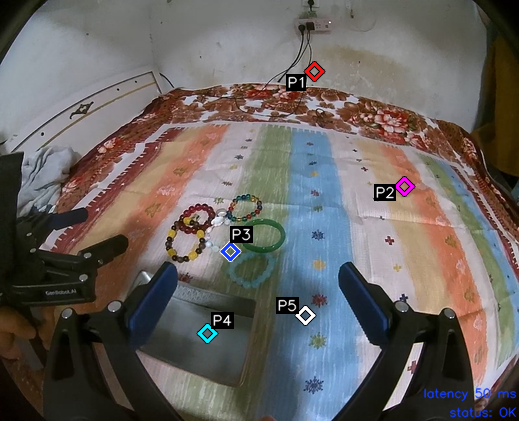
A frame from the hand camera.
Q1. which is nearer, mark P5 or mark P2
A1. mark P5

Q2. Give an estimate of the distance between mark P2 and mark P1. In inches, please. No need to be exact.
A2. 31

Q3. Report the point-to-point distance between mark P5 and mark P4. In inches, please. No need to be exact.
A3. 5

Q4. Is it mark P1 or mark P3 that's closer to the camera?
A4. mark P3

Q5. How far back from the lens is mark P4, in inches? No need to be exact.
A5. 8

